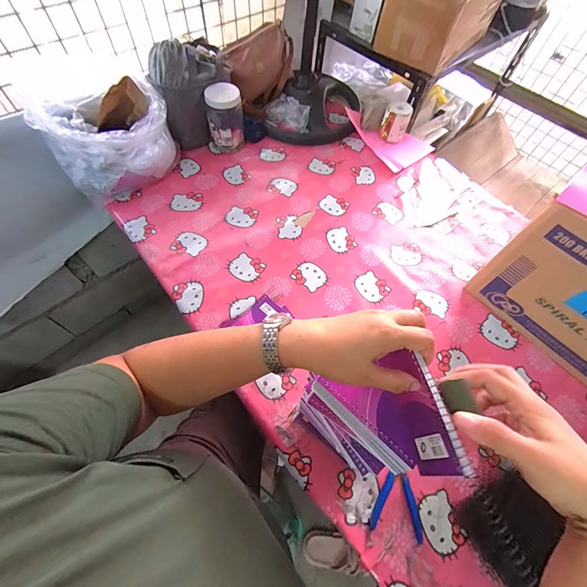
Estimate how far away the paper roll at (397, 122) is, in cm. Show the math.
Opposite edges: (402, 101), (388, 143)
True size: about 14.5 cm
Size in pixels = sqrt((402 - 388)^2 + (143 - 101)^2) = 44 px
Focal length: about 300 px
Depth = focal length * true size / size in pixels = 300 * 14.5 / 44 = 98.9 cm
